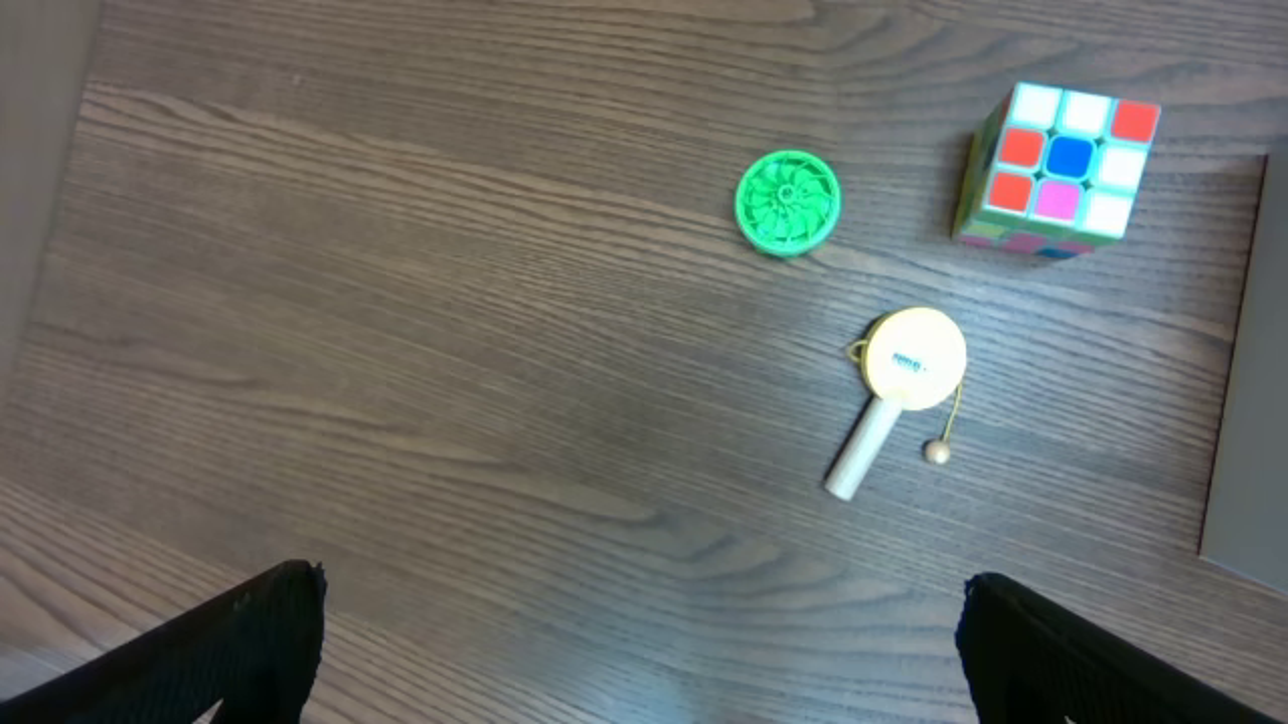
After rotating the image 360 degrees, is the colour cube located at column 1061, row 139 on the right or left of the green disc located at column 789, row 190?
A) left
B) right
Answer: B
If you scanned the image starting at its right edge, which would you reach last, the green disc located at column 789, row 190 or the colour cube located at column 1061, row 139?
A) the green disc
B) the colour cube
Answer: A
